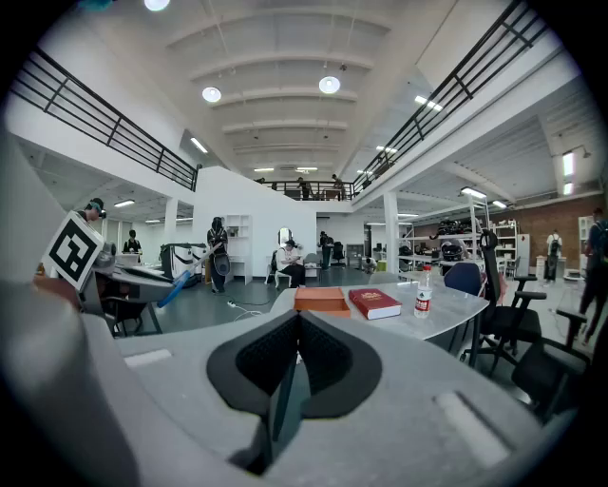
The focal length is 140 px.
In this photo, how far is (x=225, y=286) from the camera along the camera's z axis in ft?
10.392

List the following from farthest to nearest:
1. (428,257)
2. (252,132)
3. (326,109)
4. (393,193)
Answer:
(252,132) → (326,109) → (393,193) → (428,257)

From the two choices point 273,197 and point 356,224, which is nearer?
point 273,197

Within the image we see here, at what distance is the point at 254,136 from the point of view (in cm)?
511.7

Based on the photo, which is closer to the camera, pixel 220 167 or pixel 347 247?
pixel 220 167

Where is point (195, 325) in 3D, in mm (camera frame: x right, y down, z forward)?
(-1398, 1130, 1467)

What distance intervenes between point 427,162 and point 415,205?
9.213 feet

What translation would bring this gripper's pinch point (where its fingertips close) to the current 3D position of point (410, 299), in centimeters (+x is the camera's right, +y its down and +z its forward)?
(63.6, 28.9, 57.1)

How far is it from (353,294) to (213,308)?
7.626 feet

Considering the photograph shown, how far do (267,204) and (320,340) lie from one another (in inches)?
161.83

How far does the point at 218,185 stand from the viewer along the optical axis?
385.9 centimetres

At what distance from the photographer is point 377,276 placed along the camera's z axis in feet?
3.873

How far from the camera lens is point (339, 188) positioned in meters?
5.645

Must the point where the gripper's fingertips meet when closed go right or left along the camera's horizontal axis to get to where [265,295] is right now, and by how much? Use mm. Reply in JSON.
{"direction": "left", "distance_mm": 731}

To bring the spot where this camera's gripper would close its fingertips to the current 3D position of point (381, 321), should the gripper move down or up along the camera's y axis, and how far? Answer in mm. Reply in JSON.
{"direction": "down", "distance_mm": 288}

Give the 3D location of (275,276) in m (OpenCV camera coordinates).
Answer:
(-0.632, 0.866, 3.321)

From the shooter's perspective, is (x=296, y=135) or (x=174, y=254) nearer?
(x=174, y=254)

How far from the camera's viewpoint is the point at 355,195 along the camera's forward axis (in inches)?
213.77

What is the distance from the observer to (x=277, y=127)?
4805mm

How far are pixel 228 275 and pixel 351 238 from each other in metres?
4.749

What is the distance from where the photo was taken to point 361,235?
577.5 centimetres

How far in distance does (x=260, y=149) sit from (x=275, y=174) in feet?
4.396

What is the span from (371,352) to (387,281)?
51.68 inches

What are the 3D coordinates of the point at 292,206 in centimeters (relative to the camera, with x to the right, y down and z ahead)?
(-27.1, -93.6, 400.7)

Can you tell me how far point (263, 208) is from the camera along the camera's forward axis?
3916 mm

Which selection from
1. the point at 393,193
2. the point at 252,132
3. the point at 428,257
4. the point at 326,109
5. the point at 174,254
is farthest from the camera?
the point at 252,132

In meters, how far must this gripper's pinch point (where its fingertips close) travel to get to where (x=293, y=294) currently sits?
0.839
